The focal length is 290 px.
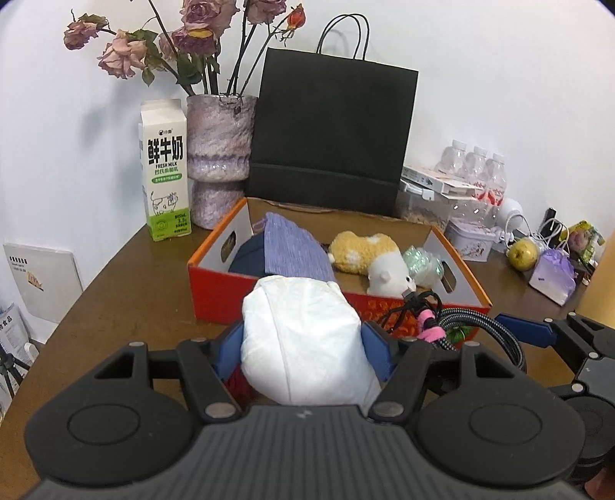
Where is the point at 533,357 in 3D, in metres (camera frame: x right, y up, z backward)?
(0.317, -0.141, -0.284)

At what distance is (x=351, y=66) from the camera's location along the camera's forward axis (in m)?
0.380

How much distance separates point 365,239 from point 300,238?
3.74 inches

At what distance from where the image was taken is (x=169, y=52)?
0.357 m

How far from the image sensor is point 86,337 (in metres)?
0.241

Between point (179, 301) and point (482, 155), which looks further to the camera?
point (482, 155)

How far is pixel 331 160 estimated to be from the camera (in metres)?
0.453

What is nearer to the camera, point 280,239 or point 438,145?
point 280,239

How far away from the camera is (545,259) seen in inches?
16.52

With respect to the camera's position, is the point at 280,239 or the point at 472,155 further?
the point at 472,155

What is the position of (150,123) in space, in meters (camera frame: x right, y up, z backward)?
(-0.232, 0.200, -0.352)

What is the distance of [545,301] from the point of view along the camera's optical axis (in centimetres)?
41.0

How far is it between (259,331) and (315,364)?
31mm

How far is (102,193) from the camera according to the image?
56.2cm

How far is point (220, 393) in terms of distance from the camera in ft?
0.217

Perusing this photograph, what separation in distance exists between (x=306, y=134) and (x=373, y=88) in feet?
0.442

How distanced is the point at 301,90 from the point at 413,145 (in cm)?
27.9

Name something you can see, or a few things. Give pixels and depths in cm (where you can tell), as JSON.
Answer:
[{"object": "pear", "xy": [523, 250], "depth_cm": 48.2}, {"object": "clear container", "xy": [427, 208]}, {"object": "tin", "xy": [473, 239], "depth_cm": 49.8}, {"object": "black paper bag", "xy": [331, 135], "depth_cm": 43.3}, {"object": "purple knitted cloth", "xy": [296, 250], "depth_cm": 36.2}, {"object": "small purple bag", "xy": [554, 273]}]
